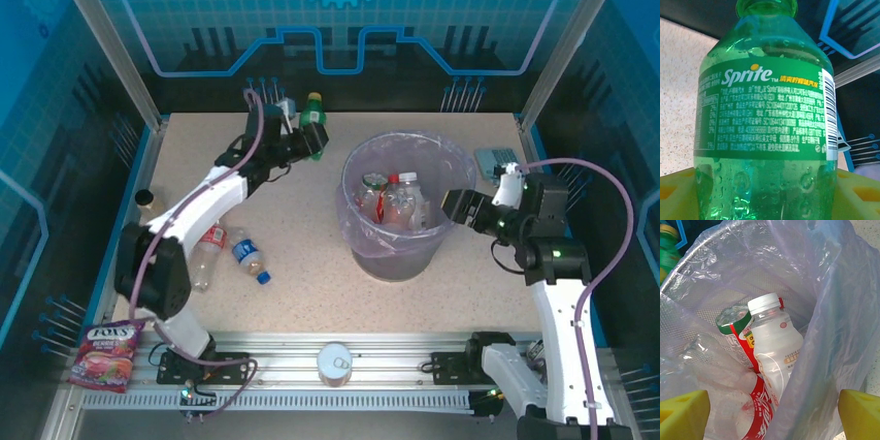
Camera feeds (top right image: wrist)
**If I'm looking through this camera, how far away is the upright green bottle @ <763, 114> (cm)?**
6.3 centimetres

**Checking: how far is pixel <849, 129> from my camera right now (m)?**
0.732 metres

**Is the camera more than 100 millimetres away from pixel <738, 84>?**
no

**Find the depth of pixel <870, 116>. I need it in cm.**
68.3 centimetres

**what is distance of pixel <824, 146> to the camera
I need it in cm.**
6.8 centimetres

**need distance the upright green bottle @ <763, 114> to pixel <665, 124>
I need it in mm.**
287 millimetres

